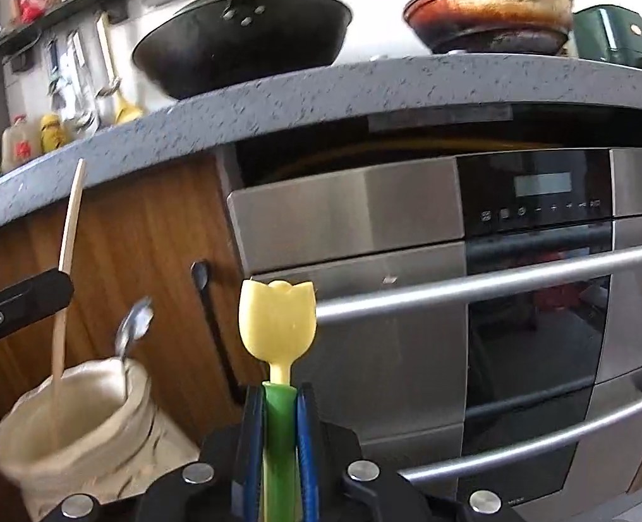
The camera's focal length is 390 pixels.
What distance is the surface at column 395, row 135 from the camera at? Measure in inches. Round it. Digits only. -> 17
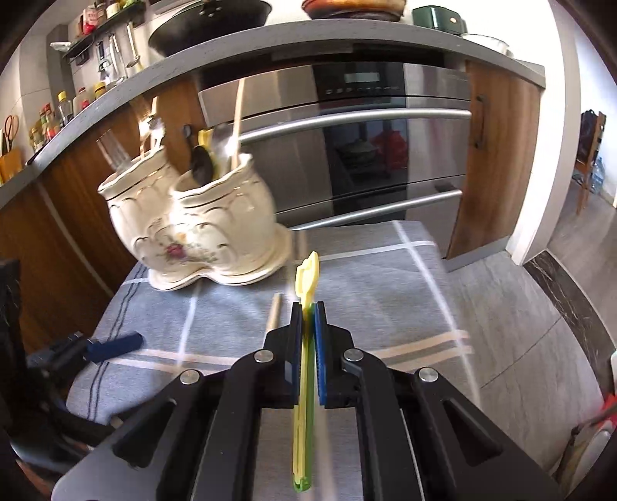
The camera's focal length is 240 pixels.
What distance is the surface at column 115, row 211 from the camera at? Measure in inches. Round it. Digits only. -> 7
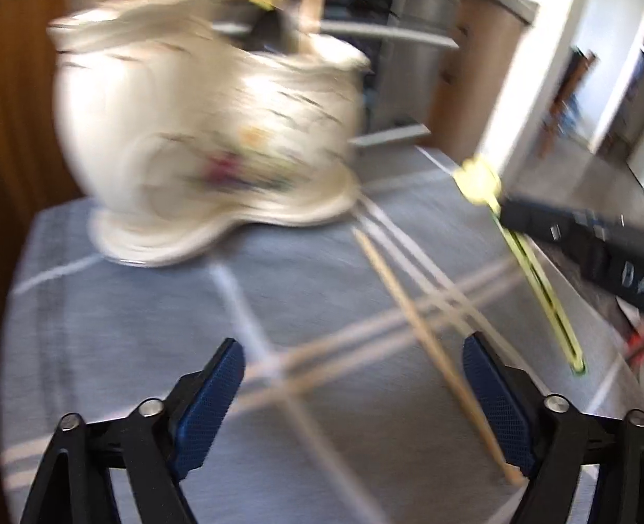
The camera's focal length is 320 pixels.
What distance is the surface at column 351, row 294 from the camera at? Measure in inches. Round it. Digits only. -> 7
